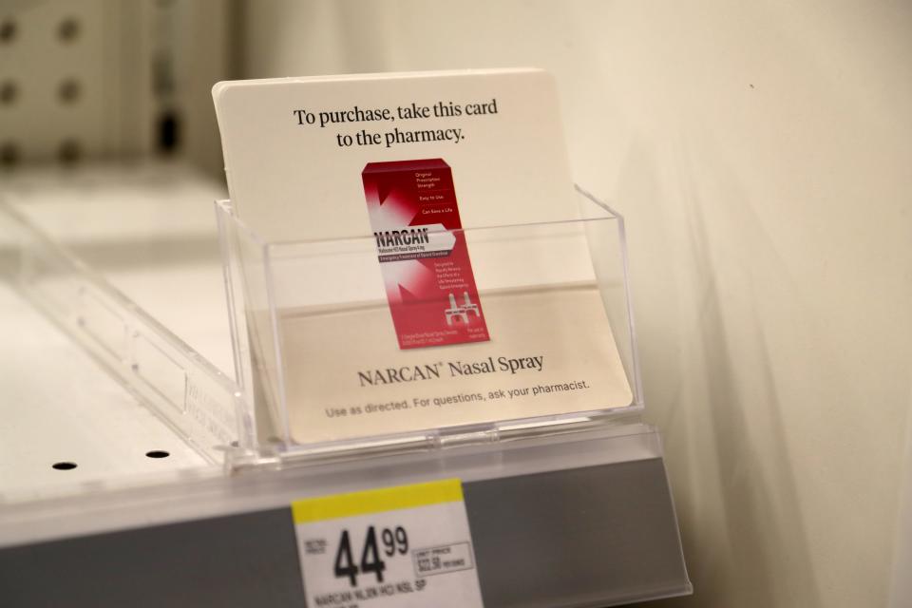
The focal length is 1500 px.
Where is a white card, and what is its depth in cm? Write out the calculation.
Pixel: (327, 168)
Endpoints: (224, 151), (563, 142)
Size in the image = √((563 - 224)² + (151 - 142)²) = 339 px
Physical size ≈ 9.6 cm
Distance = focal length × physical size / size in the image = 1500 × 9.6 / 339 = 42.5 cm
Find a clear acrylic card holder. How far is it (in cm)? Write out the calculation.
Pixel: (356, 340)
Endpoints: (237, 351), (633, 329)
Size in the image = √((633 - 237)² + (351 - 329)²) = 397 px
Physical size ≈ 10.5 cm
Distance = focal length × physical size / size in the image = 1500 × 10.5 / 397 = 39.7 cm
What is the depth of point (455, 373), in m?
0.399
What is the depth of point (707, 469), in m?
0.452
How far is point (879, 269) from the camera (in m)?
0.380
